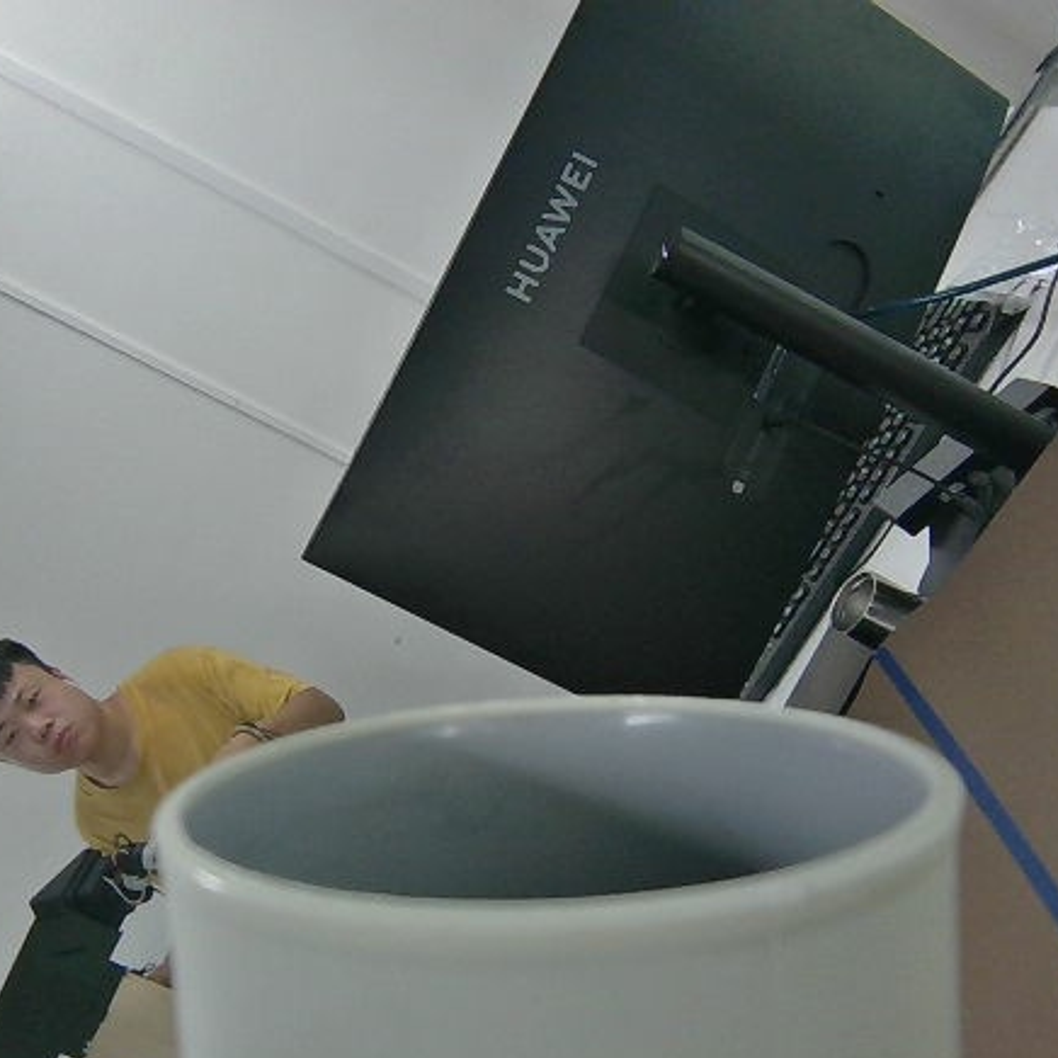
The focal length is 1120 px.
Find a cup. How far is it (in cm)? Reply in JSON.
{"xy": [569, 928], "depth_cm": 10.2}
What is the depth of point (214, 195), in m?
2.387
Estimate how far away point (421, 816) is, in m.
0.171
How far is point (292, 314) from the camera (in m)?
2.491
